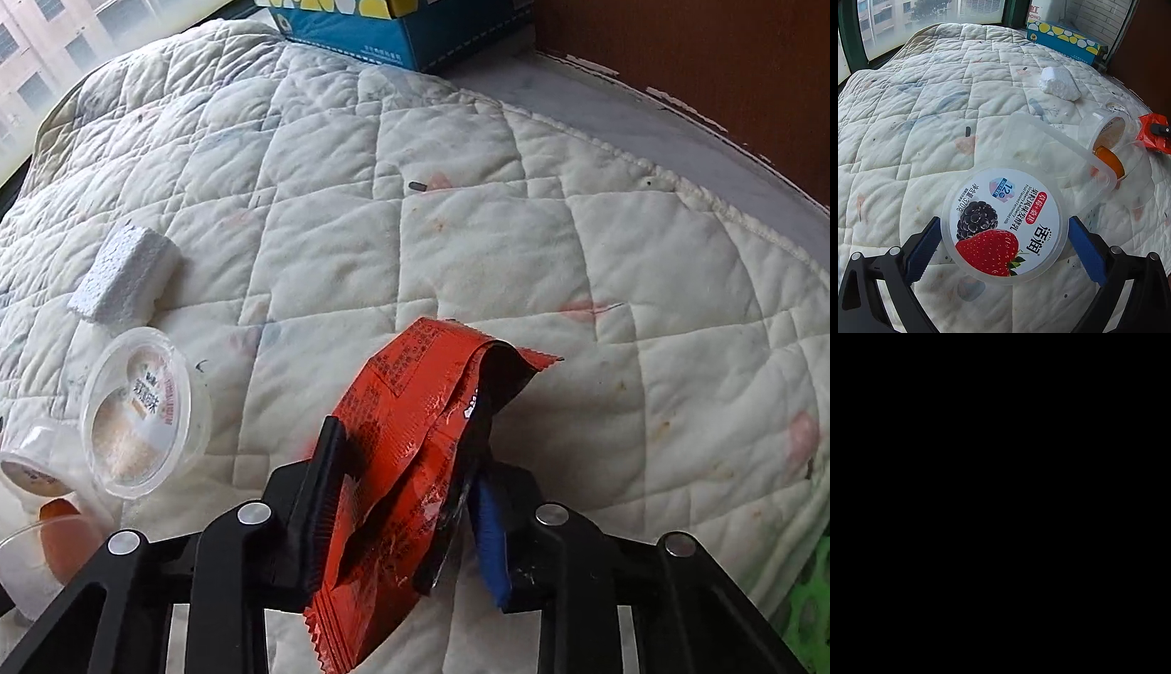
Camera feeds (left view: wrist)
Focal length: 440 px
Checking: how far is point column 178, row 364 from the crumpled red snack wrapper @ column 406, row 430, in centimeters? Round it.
10cm.

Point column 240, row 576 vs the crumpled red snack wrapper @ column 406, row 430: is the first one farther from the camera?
No.

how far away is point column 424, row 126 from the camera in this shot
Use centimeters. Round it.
23cm.

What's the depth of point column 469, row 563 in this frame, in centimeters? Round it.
13cm.

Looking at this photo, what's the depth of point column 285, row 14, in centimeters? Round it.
30cm.

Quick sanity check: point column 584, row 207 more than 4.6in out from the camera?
Yes.

